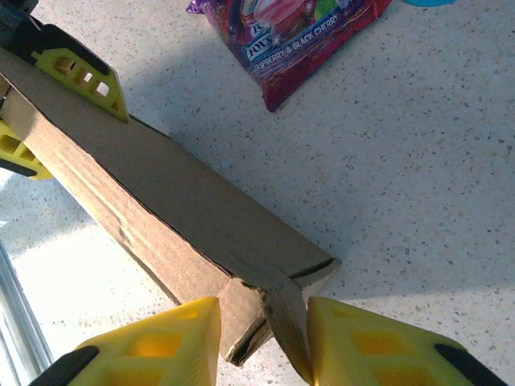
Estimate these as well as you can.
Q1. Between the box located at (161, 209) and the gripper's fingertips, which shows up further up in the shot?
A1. The box located at (161, 209)

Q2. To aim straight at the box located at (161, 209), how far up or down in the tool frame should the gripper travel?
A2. Up 0.8 centimetres

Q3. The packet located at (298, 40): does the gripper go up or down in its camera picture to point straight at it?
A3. Up

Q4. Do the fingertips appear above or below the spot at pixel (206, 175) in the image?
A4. Below

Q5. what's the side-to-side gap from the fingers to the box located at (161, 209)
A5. Left 4.3 centimetres

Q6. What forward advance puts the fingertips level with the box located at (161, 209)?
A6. About 4.9 centimetres

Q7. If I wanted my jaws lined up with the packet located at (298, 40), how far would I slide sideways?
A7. Right 2.9 centimetres

